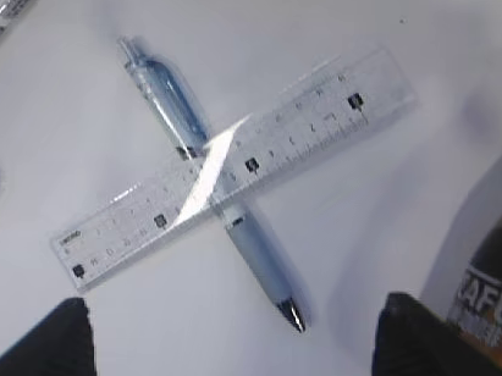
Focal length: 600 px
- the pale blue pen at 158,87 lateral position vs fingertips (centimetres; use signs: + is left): +3
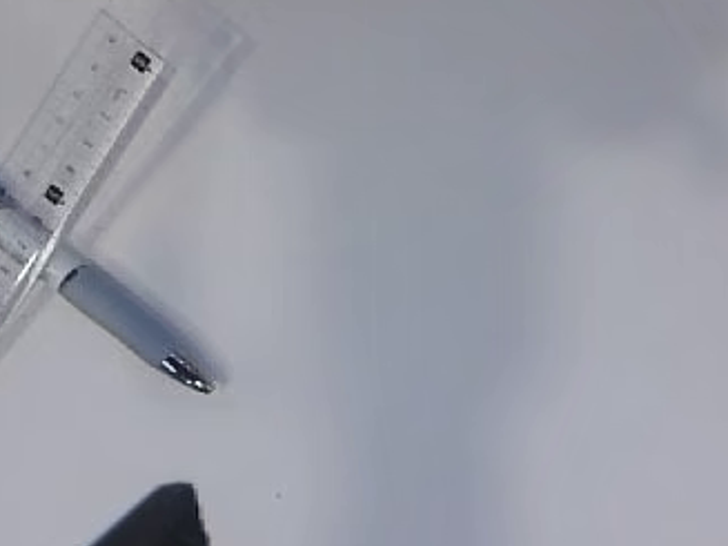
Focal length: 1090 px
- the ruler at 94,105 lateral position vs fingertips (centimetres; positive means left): +11
